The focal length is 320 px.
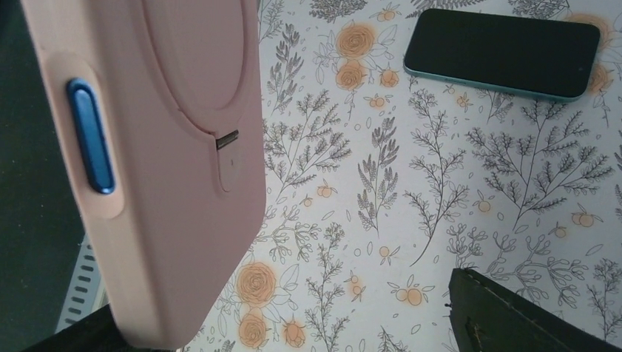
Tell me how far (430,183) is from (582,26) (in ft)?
0.590

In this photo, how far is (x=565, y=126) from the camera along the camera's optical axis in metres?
0.256

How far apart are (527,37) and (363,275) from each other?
0.821ft

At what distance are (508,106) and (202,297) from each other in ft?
0.952

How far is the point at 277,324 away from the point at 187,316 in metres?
0.227

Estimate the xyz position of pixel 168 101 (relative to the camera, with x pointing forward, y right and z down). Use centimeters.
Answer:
(6.2, -2.8, -1.5)

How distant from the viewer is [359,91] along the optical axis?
0.312 meters

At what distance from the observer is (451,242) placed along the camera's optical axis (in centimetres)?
25.7

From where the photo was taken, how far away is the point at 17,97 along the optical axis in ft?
1.436

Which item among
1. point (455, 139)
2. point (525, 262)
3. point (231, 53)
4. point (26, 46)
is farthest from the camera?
point (26, 46)

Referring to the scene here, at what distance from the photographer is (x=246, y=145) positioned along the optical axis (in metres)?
0.107

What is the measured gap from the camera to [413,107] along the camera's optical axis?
0.294 metres

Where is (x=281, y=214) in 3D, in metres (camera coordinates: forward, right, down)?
(0.302, -0.028, 0.037)

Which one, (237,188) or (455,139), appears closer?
(237,188)

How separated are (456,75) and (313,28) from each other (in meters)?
0.158

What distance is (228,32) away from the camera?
0.287 ft

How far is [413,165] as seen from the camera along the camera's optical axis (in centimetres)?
28.1

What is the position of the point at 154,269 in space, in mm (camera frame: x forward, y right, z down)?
(61, -30, 18)

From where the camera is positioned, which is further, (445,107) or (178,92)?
(445,107)

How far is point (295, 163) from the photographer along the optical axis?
31.1 centimetres

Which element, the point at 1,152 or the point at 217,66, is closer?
the point at 217,66

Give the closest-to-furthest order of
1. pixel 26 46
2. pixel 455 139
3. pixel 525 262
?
pixel 525 262 < pixel 455 139 < pixel 26 46

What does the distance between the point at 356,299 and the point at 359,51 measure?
0.238 metres
